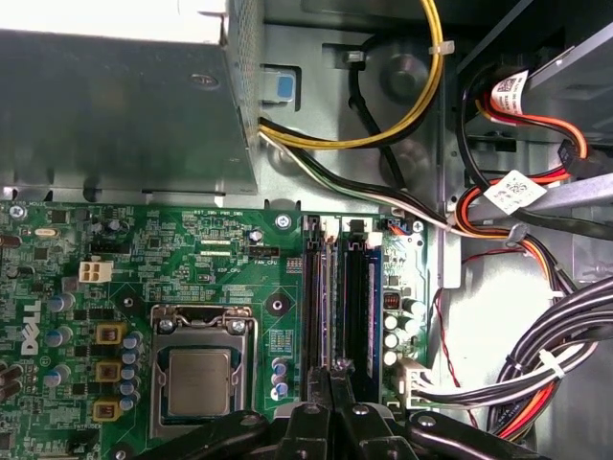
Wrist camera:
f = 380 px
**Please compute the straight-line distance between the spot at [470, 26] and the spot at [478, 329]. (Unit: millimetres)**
172 mm

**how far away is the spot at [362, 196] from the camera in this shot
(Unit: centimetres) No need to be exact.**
20 cm

